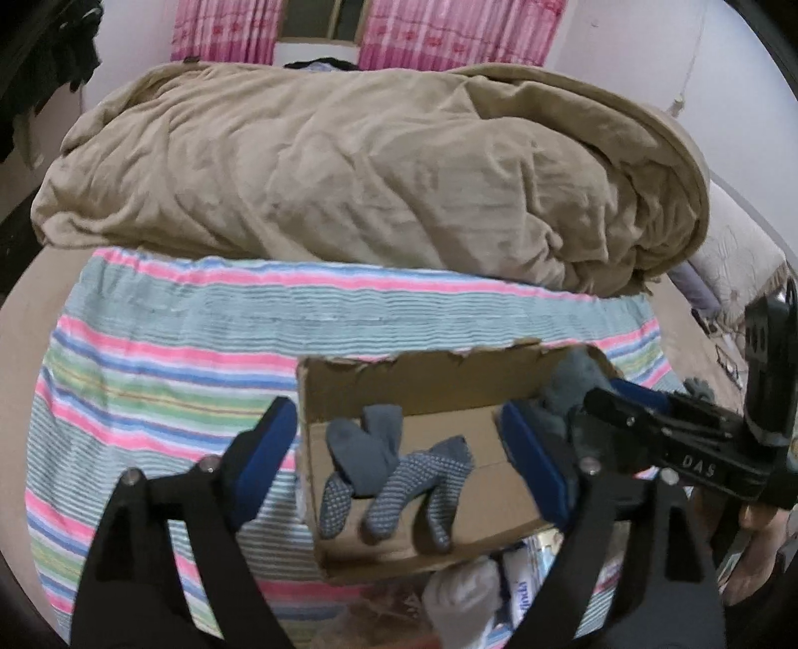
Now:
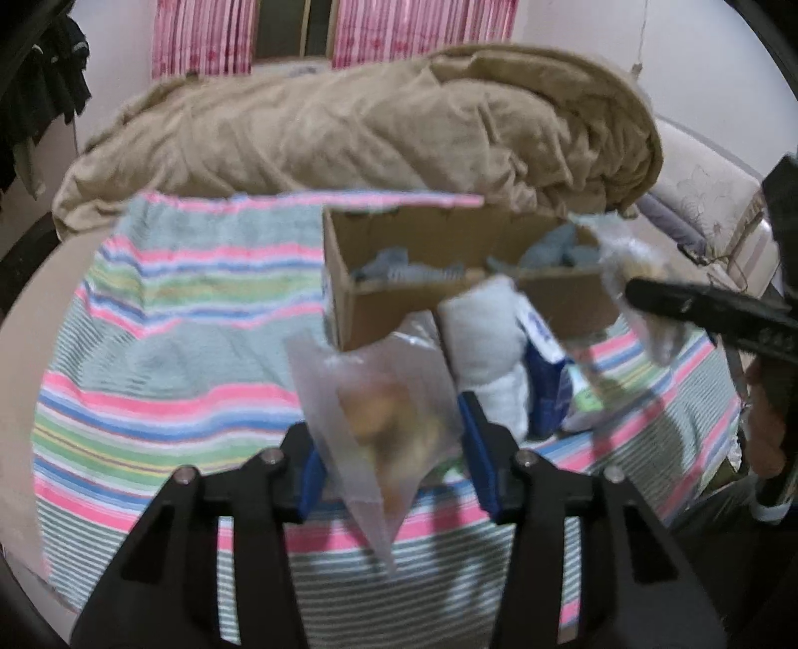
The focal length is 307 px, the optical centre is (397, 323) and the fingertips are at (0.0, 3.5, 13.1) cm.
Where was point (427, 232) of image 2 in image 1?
[430, 381]
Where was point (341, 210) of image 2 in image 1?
[321, 358]
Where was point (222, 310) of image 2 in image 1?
[190, 431]
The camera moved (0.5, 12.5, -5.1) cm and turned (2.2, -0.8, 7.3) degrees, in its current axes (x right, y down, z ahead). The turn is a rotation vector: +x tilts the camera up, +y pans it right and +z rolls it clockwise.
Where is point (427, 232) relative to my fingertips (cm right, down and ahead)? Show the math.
Same point in image 1: (430, 381)
Lens distortion: small
Corrected for the turn = (430, 381) rotated by (-2.2, 0.8, -7.3) degrees = (443, 388)
Parallax in y = 388 − 232 = 156 px
Pixels from centre = 388 − 323 = 65 px
Depth = (focal length × move down − pixels from centre × move ahead) ÷ parallax = (307 × 12.5 − 65 × (-5.1)) ÷ 156 = (3837.5 − (-331.5)) ÷ 156 = 4169 ÷ 156 = 26.7 cm
Right of the camera ≈ 2.7 cm
Down from the camera ≈ -8.1 cm
From the fingertips = (right, down, depth) − fingertips = (2.7, -8.1, 26.7) − (0.0, 3.5, 13.1) = (2.7, -11.6, 13.6) cm
If I closed now, would that point be between the fingertips? no
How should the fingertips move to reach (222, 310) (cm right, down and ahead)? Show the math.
Same point in image 1: (190, 431)
Lens distortion: too large to triangulate
Depth by eye ≈ 23.7 cm
Right of the camera ≈ -15.3 cm
Down from the camera ≈ -1.1 cm
From the fingertips = (right, down, depth) − fingertips = (-15.3, -1.1, 23.7) − (0.0, 3.5, 13.1) = (-15.3, -4.6, 10.6) cm
If I closed now, would that point be between the fingertips? no
